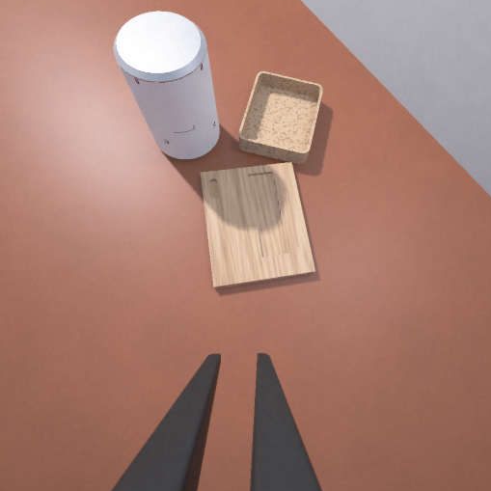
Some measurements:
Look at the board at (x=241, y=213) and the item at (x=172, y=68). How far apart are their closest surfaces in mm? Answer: 21
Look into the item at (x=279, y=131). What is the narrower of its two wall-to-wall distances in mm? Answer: 75
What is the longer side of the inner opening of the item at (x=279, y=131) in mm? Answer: 94
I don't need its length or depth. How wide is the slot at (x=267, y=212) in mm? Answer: 27
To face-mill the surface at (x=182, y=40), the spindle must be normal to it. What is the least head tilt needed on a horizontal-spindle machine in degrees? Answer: 90
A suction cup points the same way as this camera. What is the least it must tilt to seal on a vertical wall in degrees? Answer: 71
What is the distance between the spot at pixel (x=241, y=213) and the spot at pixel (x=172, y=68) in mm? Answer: 137
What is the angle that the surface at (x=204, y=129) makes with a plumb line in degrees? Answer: 0
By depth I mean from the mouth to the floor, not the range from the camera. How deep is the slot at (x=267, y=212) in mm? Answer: 4
